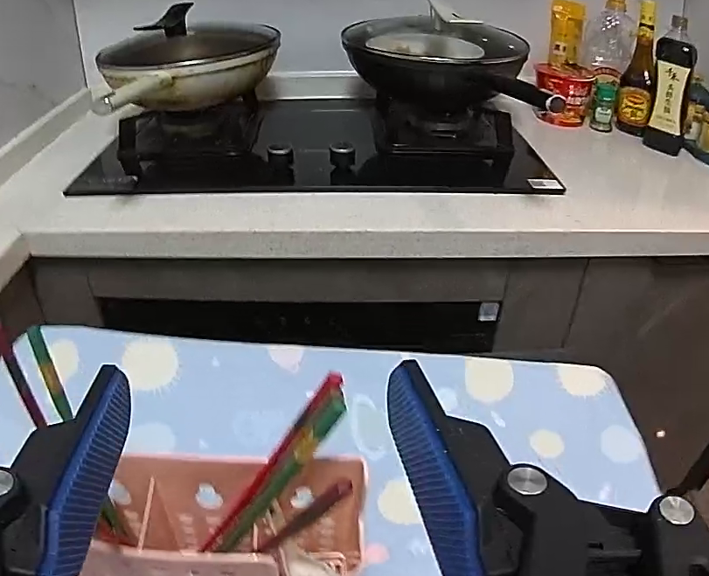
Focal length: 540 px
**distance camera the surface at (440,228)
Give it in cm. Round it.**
68 centimeters

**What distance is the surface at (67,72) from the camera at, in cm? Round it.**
100 centimeters

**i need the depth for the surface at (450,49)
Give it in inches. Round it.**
32 inches

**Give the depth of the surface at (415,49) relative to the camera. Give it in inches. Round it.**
33 inches

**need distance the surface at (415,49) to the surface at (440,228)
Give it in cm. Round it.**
35 centimeters

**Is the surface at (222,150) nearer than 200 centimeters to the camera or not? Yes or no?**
Yes

